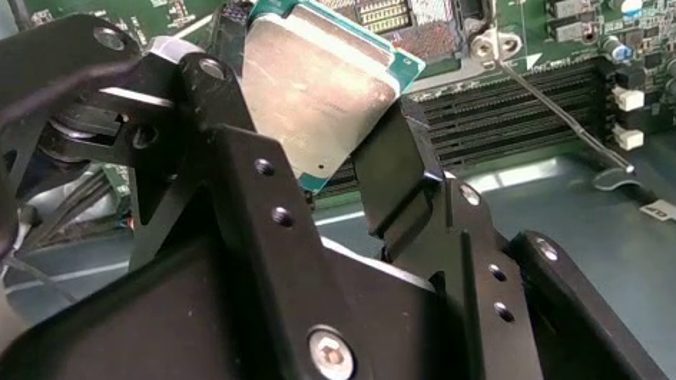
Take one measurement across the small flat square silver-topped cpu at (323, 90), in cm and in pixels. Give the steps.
Physical size ≈ 4.3 cm
Edge pixels: (249, 25), (370, 131)
Apparent size = √((370 - 249)² + (131 - 25)²) = 161 px
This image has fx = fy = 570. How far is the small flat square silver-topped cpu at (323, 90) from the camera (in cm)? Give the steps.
Depth = focal length · physical size / apparent size = 570 · 4.3 / 161 = 15.2 cm
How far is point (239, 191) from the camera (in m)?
0.083
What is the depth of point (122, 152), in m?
0.114
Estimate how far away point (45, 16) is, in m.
0.231
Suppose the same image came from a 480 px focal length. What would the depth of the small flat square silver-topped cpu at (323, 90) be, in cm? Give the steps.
Depth = focal length · physical size / apparent size = 480 · 4.3 / 161 = 12.8 cm
